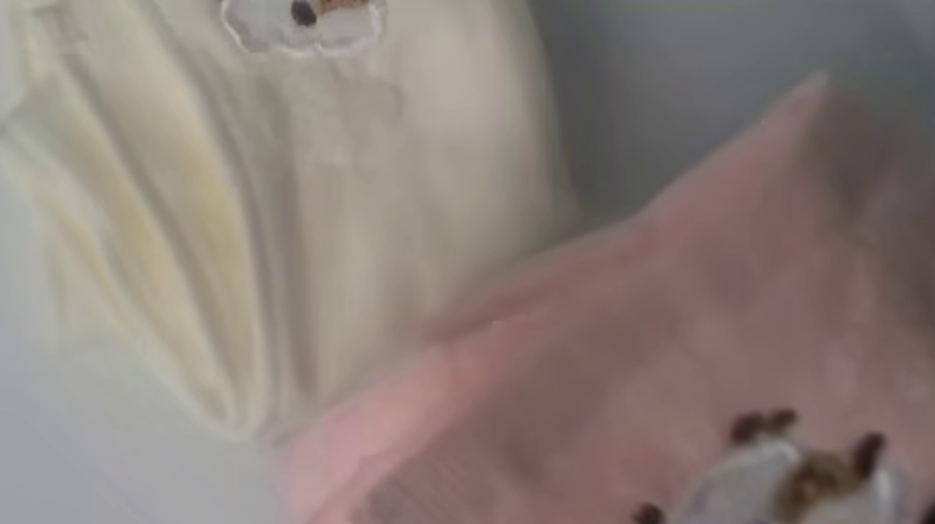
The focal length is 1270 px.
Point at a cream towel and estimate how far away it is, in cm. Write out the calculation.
Location: (275, 139)
Edges: (7, 170), (545, 63)
Span in pixels = sqrt((545 - 7)^2 + (170 - 63)^2) = 549 px
True span ≈ 14.3 cm
Distance = focal length * true span / span in pixels = 1270 * 14.3 / 549 = 33.1 cm
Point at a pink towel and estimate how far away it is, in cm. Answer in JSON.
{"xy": [671, 474], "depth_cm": 27.3}
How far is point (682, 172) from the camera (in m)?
0.37
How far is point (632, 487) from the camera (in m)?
0.27
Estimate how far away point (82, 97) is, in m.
0.33
